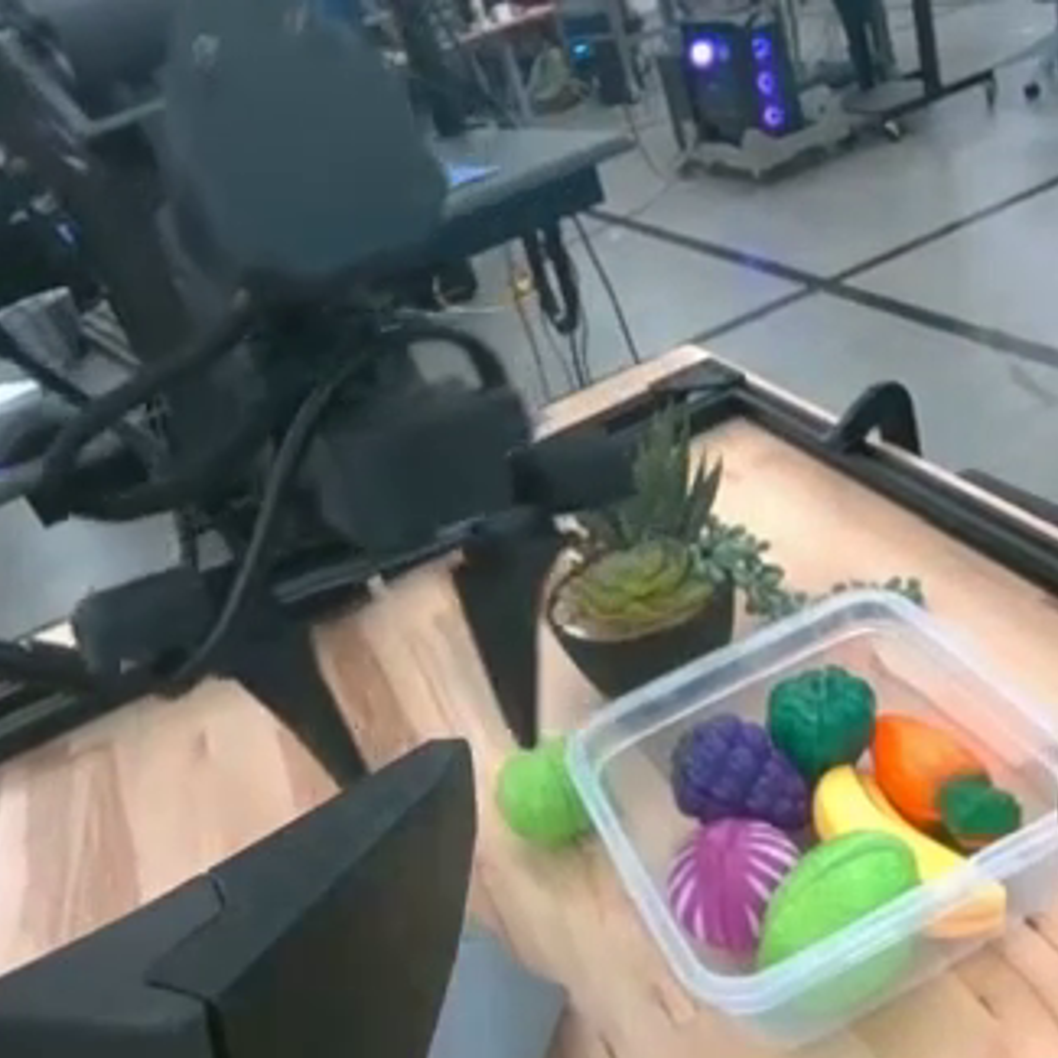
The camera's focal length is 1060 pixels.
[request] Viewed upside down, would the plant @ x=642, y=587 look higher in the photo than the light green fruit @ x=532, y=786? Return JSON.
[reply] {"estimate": "no"}
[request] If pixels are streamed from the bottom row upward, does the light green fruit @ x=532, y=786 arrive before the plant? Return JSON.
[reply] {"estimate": "yes"}
